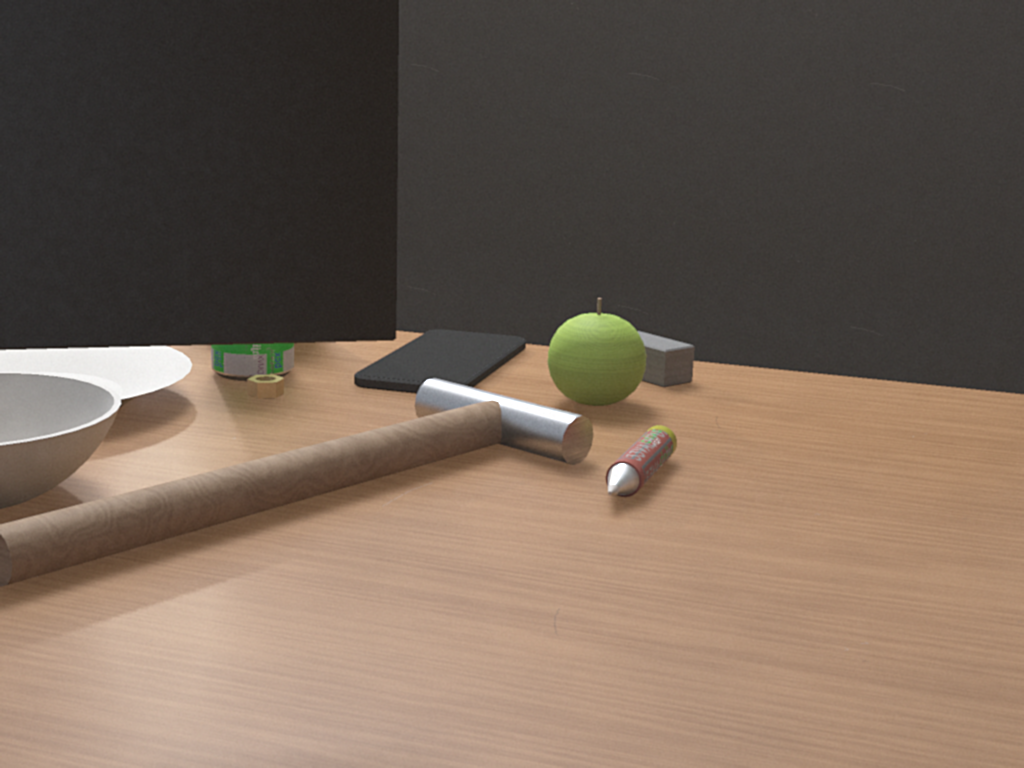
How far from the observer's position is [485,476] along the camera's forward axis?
777 millimetres

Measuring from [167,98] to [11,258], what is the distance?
75mm

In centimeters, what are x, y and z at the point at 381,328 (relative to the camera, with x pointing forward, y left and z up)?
(54.1, 4.7, 2.0)

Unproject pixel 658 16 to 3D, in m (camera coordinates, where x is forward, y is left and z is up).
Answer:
(1.288, -0.126, 0.316)

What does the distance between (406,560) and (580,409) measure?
276 mm

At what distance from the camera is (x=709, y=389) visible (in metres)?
0.968

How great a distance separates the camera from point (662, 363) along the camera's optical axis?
0.965 m

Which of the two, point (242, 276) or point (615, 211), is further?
point (615, 211)

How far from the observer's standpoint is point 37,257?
50.8 centimetres

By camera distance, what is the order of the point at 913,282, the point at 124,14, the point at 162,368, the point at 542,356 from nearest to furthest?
the point at 124,14 < the point at 162,368 < the point at 542,356 < the point at 913,282

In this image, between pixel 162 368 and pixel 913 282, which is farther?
pixel 913 282

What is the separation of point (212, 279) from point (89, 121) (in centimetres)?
6.7

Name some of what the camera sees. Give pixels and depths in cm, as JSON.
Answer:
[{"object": "phone", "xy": [440, 360], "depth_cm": 99.1}, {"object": "marker", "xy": [641, 461], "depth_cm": 75.3}]

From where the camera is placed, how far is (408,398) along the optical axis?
0.926 m

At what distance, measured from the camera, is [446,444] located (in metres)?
0.785

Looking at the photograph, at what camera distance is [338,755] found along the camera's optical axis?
0.485 metres

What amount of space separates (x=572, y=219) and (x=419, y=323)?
0.184 metres

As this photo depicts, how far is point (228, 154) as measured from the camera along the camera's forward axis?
1.686ft
